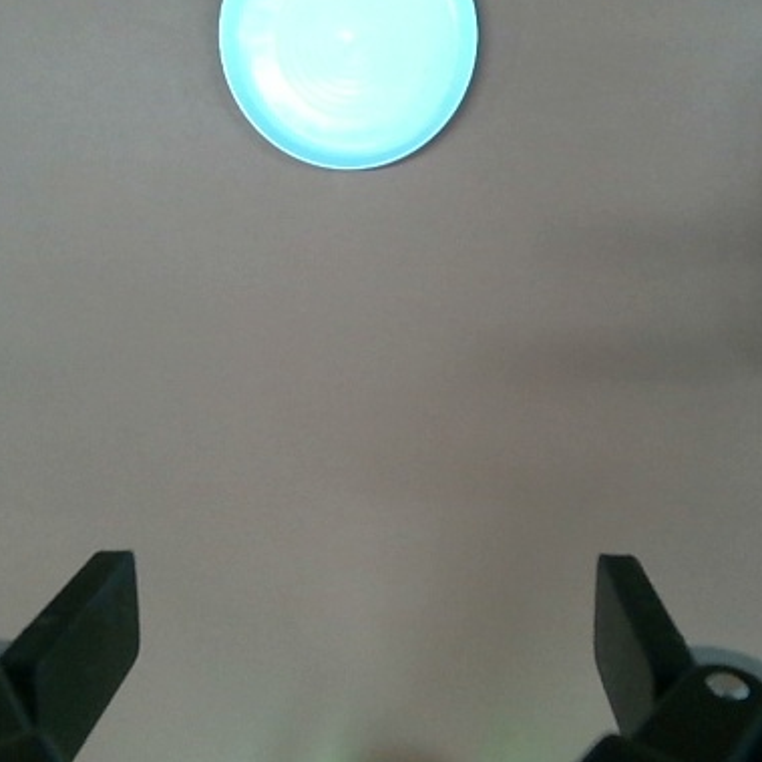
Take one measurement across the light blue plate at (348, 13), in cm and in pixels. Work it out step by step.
True size ≈ 18.5 cm
Opposite edges: (220, 34), (477, 34)
Apparent size = 477 - 220 = 257 px
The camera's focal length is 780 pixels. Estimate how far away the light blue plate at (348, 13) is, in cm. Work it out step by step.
Depth = focal length * true size / apparent size = 780 * 18.5 / 257 = 56.1 cm
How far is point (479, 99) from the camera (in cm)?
57.7
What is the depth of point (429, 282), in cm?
60.5
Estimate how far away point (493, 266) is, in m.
0.600
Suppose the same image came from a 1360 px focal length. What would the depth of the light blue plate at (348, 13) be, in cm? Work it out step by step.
Depth = focal length * true size / apparent size = 1360 * 18.5 / 257 = 97.9 cm
